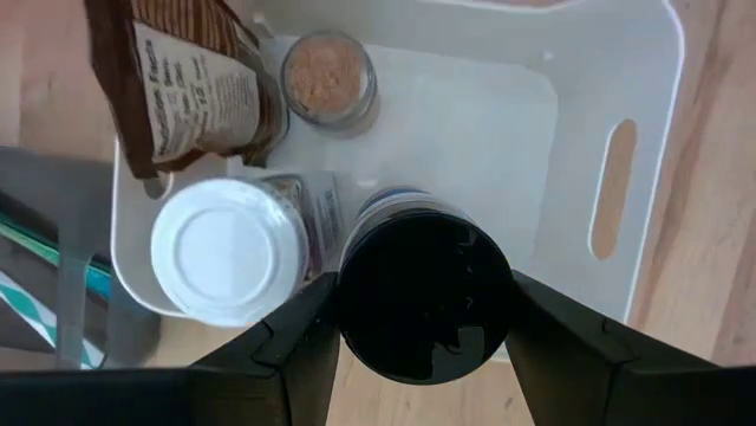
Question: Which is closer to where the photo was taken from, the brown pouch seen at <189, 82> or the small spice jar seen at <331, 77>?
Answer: Pretty sure it's the brown pouch.

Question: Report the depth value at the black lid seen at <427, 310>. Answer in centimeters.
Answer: Maybe 9.1 centimeters.

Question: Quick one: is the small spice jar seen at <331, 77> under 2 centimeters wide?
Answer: No.

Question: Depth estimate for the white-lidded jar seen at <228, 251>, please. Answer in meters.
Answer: It's 0.109 meters away.

